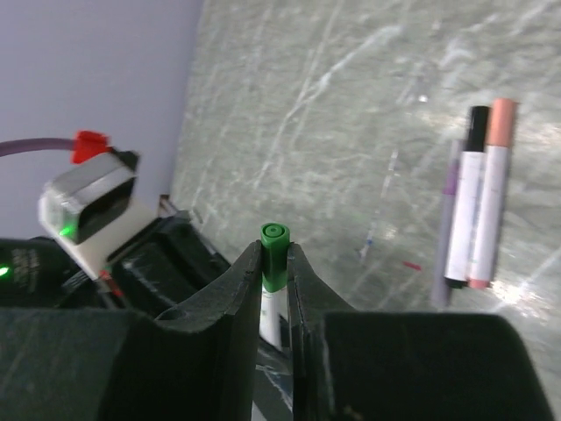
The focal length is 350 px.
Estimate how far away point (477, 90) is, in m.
0.236
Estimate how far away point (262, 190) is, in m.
0.439
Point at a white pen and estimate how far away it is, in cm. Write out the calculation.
Pixel: (472, 161)
Opposite edges: (454, 286), (480, 106)
Span in the image = sqrt((480 - 454)^2 + (286 - 106)^2) = 182 px
True span: about 12.2 cm
Depth = focal length * true span / span in the image = 350 * 12.2 / 182 = 23.5 cm
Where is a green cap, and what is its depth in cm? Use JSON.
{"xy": [275, 234], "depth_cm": 14.0}
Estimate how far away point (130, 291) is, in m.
0.208
